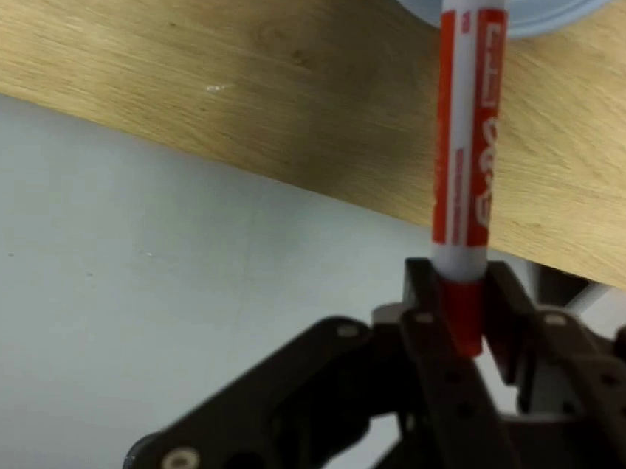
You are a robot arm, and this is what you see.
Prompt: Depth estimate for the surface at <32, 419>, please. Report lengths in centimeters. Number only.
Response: 78

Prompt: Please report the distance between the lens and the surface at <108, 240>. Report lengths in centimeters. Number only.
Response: 65

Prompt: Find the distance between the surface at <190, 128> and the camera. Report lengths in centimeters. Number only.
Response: 36

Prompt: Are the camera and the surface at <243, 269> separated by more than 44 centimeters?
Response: yes

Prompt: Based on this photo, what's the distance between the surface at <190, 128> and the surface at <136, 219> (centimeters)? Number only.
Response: 31

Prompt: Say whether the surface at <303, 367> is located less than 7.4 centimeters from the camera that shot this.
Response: no

